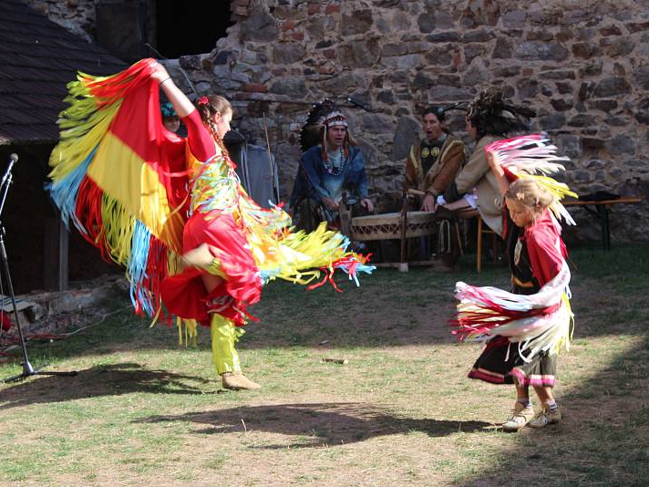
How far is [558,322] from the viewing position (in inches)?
307

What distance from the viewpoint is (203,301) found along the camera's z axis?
9.74 m

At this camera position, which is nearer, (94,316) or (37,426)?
(37,426)

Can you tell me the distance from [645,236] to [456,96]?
8.95 feet

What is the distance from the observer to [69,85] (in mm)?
10128

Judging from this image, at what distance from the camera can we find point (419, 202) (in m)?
17.3

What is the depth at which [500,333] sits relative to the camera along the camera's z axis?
777 centimetres

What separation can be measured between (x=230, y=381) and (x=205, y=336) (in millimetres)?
3119

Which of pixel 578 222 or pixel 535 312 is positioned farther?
pixel 578 222

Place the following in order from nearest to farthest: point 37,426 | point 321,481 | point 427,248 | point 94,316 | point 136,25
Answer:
point 321,481 < point 37,426 < point 94,316 < point 427,248 < point 136,25

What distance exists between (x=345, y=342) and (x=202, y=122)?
286cm

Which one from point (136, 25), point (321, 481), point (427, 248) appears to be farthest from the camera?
point (136, 25)

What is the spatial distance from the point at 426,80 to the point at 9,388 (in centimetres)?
963

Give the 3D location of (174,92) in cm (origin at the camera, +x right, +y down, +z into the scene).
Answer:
(-85, -85, 932)

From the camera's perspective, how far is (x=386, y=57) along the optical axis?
19.4m

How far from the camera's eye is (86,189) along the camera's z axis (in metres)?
10.2

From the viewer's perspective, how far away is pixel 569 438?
25.2 feet

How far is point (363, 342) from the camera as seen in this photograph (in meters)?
12.0

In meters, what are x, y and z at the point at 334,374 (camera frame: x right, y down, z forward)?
(0.07, 0.83, 10.47)

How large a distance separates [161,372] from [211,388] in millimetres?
926

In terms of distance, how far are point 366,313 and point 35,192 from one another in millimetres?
5775

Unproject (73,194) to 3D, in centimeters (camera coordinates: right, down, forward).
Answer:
(-154, -30, 1013)

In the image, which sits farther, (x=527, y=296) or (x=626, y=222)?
(x=626, y=222)
